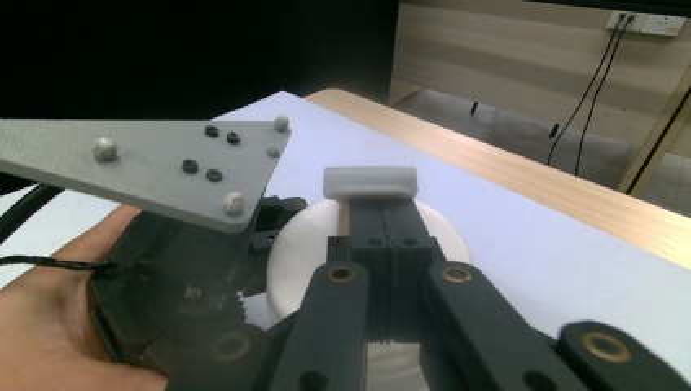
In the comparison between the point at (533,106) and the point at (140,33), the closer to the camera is the point at (140,33).
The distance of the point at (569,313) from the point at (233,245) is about 235mm.
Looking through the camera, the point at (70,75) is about 646mm away.
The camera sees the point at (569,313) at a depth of 238mm.
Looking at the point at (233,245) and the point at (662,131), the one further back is the point at (662,131).
